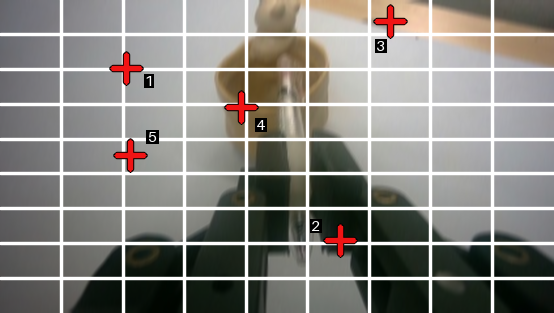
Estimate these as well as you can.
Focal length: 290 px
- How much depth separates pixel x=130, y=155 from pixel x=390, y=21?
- About 125 millimetres
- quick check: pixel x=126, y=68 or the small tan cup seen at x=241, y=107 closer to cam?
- The small tan cup seen at x=241, y=107
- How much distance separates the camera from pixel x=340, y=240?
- About 82 millimetres
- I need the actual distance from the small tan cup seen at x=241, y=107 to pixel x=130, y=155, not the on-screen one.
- About 128 millimetres
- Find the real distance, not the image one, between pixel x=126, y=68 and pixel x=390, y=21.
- About 322 millimetres
